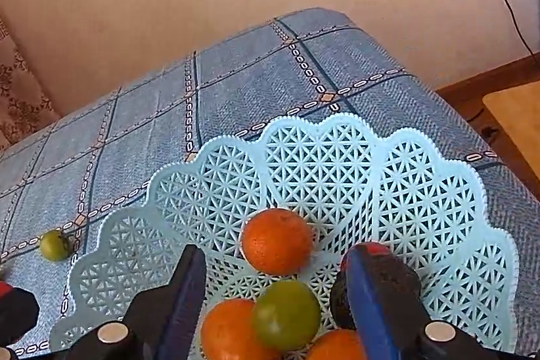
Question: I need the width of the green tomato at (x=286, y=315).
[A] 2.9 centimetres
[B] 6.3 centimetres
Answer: [A] 2.9 centimetres

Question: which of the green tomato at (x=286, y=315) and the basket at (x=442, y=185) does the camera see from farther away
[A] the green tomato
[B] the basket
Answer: [B] the basket

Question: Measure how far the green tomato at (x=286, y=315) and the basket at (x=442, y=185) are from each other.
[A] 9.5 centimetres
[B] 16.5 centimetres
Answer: [A] 9.5 centimetres

